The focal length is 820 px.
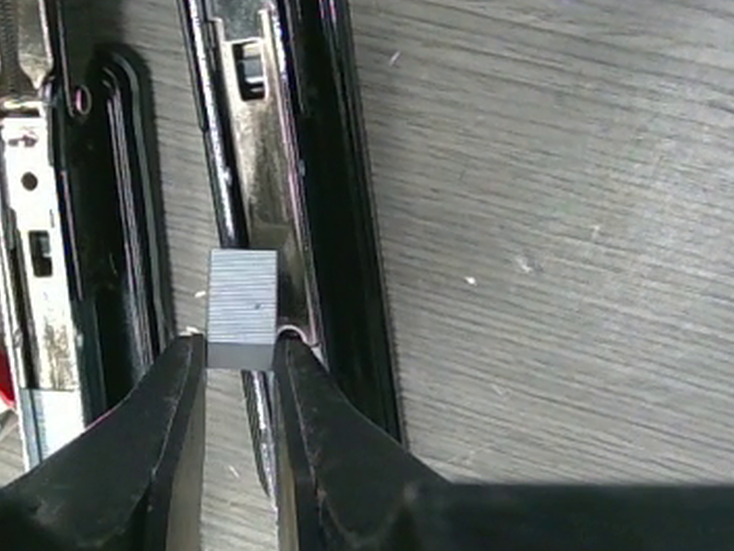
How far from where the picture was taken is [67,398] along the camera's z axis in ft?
0.56

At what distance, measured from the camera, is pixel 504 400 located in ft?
0.64

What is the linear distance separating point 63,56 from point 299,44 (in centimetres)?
4.7

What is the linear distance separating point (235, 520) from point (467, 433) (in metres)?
0.07

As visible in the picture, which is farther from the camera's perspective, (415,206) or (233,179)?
(415,206)

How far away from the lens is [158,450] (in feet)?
0.30

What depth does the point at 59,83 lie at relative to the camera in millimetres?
151

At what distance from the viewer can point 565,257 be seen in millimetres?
182

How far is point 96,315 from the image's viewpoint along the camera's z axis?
0.17 meters

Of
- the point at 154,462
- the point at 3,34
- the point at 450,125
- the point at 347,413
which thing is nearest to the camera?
the point at 154,462

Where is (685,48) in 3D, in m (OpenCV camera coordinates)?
(0.060, -0.044, 0.165)

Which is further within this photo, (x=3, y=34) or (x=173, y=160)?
(x=173, y=160)

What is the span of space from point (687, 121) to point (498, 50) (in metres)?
0.04

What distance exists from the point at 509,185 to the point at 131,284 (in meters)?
0.09

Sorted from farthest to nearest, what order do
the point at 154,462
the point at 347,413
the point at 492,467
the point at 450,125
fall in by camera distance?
the point at 492,467 > the point at 450,125 > the point at 347,413 > the point at 154,462

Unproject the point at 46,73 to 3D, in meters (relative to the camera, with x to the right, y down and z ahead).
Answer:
(-0.062, -0.039, 0.151)

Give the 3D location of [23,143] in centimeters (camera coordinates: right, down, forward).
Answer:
(-6.8, -2.6, 15.4)

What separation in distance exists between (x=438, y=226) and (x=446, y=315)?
0.02m

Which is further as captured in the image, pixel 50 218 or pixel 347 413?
pixel 50 218

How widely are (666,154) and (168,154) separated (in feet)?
0.34

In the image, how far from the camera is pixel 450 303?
0.19 meters

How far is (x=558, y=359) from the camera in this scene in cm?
19.0

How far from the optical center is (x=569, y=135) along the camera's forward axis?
0.17 metres
